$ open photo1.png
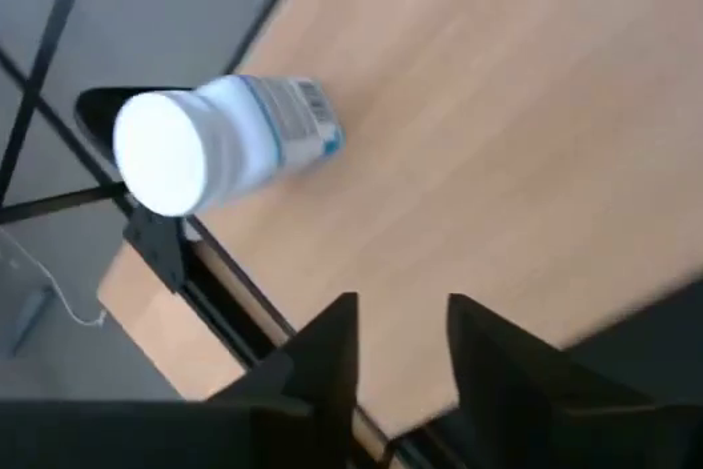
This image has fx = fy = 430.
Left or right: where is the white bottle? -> Left
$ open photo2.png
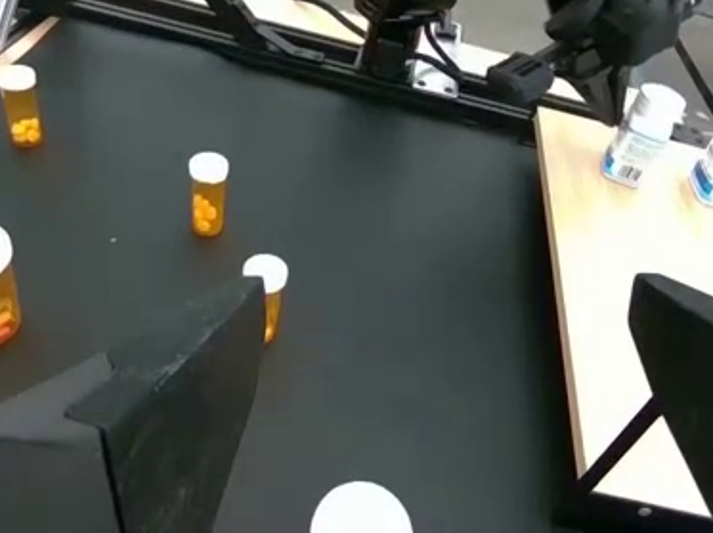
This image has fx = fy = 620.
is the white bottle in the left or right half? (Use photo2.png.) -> Right
